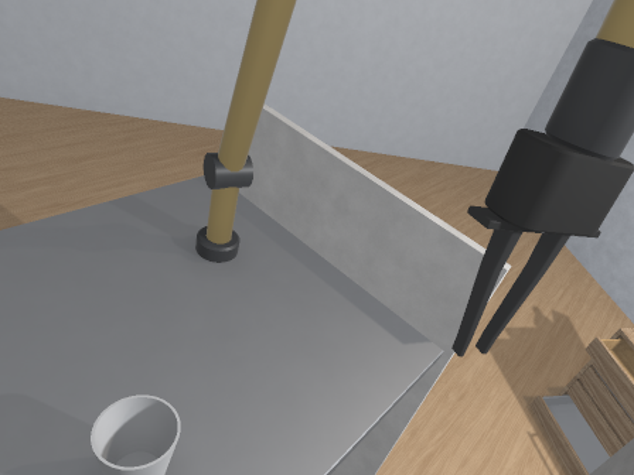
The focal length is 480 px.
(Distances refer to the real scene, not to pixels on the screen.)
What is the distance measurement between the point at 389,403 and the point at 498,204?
1.642 feet

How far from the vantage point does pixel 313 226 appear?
3.472 feet

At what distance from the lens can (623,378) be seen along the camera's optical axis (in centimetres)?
146.7

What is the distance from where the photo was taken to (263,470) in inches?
23.86

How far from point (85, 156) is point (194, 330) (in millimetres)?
2021

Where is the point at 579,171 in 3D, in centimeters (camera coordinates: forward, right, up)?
(29.5, 16.8, 4.2)

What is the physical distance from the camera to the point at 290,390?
0.709 m

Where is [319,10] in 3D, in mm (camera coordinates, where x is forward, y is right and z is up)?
(2705, 19, 1247)

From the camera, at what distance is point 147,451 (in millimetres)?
589

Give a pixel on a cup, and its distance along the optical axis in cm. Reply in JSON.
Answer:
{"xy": [135, 444], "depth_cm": 58.0}

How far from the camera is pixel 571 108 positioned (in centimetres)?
29.7

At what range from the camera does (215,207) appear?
839 millimetres

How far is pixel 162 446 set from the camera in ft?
1.876
